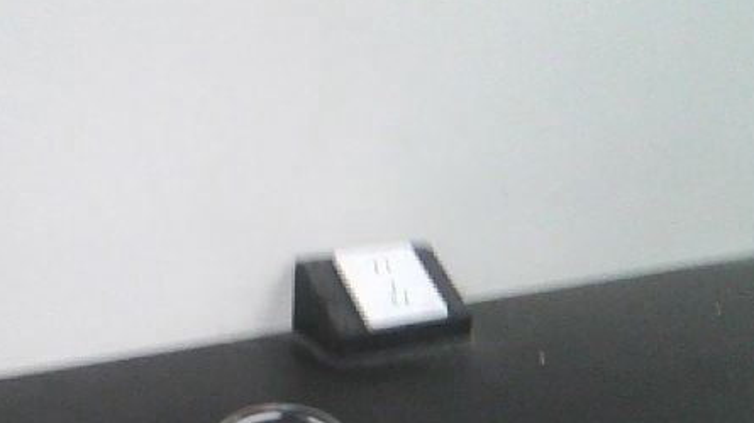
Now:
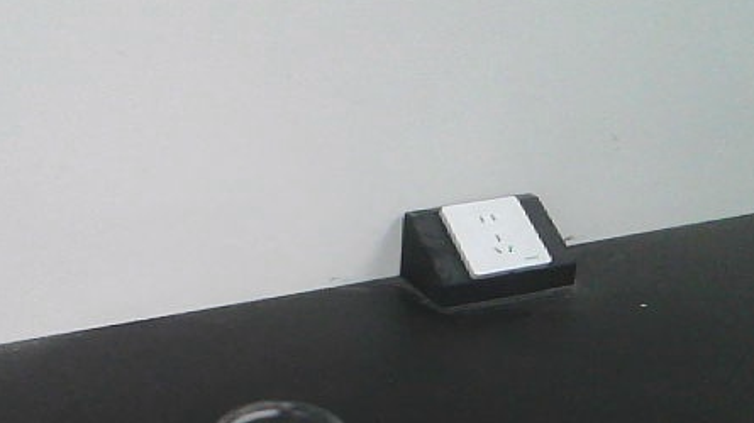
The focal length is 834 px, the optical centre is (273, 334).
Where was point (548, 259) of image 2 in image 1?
[444, 314]
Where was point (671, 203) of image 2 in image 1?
[559, 263]
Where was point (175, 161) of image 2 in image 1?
[41, 194]
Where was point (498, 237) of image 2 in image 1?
[395, 288]
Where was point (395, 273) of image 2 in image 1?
[287, 325]
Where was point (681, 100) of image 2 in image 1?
[566, 159]
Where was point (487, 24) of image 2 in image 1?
[377, 69]
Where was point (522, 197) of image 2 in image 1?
[418, 246]
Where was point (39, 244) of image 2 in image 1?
out of view
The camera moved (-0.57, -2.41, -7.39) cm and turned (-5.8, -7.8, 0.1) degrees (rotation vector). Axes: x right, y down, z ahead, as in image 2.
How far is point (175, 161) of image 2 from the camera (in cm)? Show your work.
In image 1: (41, 194)
Lens distortion: small
With the camera's turn undone = (41, 194) rotated by (5.8, 7.8, -0.1) degrees = (156, 111)
Parallax in y = 111 - 161 = -50 px
Pixels from centre = 111 - 334 = -223 px
Depth = (focal length * move down - pixels from centre * move ahead) / parallax = (834 * (-2.41) - (-223) * (-7.39)) / (-50) = (-2009.94 - 1647.97) / (-50) = -3657.91 / (-50) = 73.2 cm
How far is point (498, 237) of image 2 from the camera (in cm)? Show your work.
In image 1: (395, 288)
Lens distortion: small
With the camera's turn undone = (395, 288) rotated by (5.8, 7.8, -0.1) degrees = (516, 199)
Parallax in y = 199 - 237 = -38 px
Pixels from centre = 199 - 334 = -135 px
Depth = (focal length * move down - pixels from centre * move ahead) / parallax = (834 * (-2.41) - (-135) * (-7.39)) / (-38) = (-2009.94 - 997.65) / (-38) = -3007.59 / (-38) = 79.1 cm
